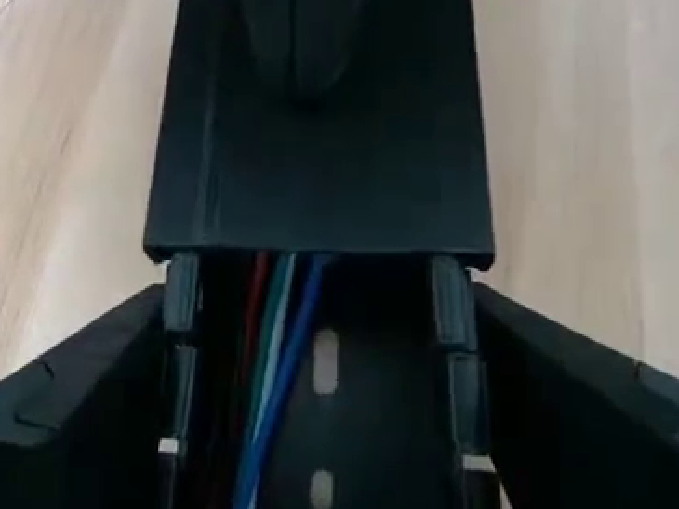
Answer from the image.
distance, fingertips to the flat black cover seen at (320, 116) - 37 mm
